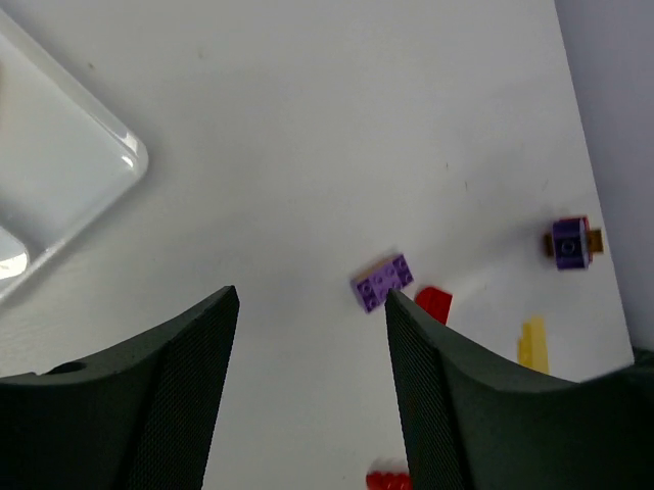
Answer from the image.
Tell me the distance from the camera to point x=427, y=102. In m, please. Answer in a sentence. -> Judging by eye, point x=427, y=102 is 0.434 m from the camera.
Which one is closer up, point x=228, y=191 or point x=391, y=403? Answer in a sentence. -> Of point x=228, y=191 and point x=391, y=403, nearest the camera position is point x=228, y=191.
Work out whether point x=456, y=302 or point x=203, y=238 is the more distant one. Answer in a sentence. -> Of point x=456, y=302 and point x=203, y=238, the more remote from the camera is point x=456, y=302.
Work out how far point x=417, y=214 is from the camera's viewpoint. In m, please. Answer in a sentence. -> Along the camera's viewing axis, point x=417, y=214 is 0.423 m out.
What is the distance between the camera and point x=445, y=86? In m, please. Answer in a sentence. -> Looking through the camera, point x=445, y=86 is about 0.447 m away.
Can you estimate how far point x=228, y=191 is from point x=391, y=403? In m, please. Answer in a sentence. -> In the real scene, point x=391, y=403 and point x=228, y=191 are separated by 0.261 m, point to point.
